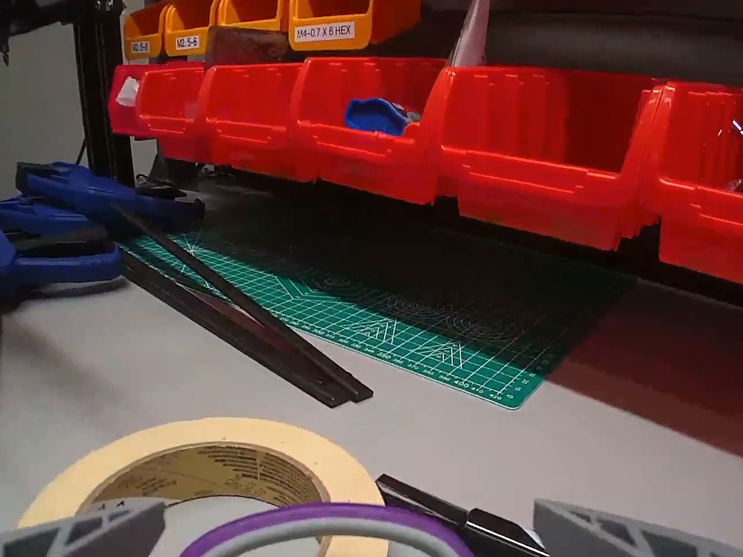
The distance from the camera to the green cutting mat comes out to 0.372 meters.
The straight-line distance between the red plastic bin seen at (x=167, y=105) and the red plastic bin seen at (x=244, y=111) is 0.093 meters.
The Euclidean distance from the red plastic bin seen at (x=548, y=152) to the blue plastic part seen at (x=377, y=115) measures 0.109 meters.
